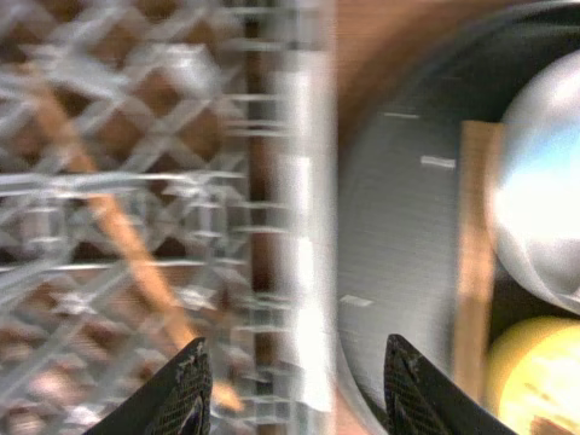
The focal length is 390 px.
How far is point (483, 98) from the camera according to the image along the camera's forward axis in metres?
0.262

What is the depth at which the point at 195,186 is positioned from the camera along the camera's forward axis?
24.7 cm

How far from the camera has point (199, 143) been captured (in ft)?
0.807

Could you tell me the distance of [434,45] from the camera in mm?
259

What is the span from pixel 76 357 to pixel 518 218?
31.7cm

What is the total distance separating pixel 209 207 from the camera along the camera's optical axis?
9.84 inches

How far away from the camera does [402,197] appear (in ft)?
0.882

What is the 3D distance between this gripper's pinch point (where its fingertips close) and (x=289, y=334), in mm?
174

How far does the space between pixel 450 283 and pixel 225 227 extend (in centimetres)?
16.4

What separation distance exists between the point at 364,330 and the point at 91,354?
18.7cm

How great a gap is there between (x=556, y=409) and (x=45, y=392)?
0.359 metres

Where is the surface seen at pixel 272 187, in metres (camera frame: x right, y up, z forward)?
(-0.011, 0.019, 0.257)

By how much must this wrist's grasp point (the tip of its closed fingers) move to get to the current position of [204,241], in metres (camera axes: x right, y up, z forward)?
(-0.056, 0.019, 0.158)

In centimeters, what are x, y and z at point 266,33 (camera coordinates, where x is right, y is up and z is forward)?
(-1.4, 11.3, 24.1)

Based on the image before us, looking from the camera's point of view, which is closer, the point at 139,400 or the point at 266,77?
the point at 139,400

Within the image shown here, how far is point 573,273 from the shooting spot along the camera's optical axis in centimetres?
28.1

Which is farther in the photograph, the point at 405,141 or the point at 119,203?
the point at 405,141

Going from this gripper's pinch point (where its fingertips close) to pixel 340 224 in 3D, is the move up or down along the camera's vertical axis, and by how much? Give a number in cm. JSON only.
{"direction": "up", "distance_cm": 2.9}

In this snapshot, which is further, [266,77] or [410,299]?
[410,299]

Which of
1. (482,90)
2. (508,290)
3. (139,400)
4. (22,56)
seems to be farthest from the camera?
(508,290)

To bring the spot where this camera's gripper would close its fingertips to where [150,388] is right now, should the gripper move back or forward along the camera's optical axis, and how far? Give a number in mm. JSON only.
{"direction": "back", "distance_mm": 26}

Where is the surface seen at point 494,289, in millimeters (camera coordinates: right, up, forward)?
(151, -53, 283)

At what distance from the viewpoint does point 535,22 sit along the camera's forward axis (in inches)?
9.77

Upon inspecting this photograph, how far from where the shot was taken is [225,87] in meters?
0.246

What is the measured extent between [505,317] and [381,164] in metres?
0.150

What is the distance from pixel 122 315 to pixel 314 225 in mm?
163

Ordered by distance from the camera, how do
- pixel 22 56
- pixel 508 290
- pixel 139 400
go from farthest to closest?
pixel 508 290 > pixel 22 56 > pixel 139 400
